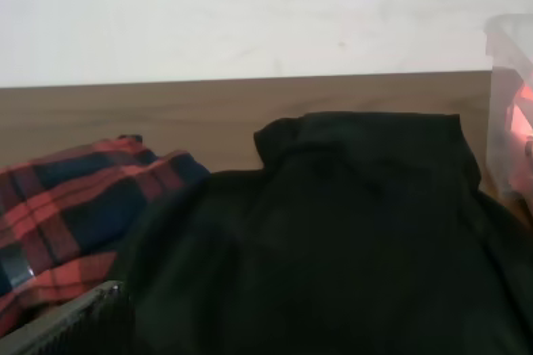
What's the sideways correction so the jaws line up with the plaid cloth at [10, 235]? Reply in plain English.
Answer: 20.4 cm left, more or less.
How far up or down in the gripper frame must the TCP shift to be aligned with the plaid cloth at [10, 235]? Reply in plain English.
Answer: The TCP, moving up or down in the gripper frame to center on the plaid cloth at [10, 235], needs to go 9.9 cm down.
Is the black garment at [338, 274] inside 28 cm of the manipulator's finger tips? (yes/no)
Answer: yes
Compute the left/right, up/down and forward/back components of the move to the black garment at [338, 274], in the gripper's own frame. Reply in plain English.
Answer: It's 0.4 cm right, 11.5 cm down and 13.5 cm forward in the gripper's frame.
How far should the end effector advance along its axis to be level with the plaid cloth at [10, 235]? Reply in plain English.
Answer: About 15.1 cm, forward only.
